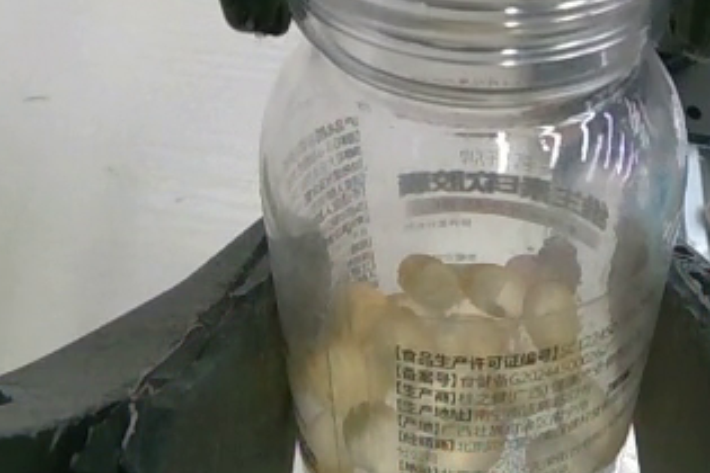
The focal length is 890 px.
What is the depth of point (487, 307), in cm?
9.1
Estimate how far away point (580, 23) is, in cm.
7.5
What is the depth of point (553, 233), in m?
0.089
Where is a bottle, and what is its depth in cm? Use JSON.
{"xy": [476, 152], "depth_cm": 8.3}
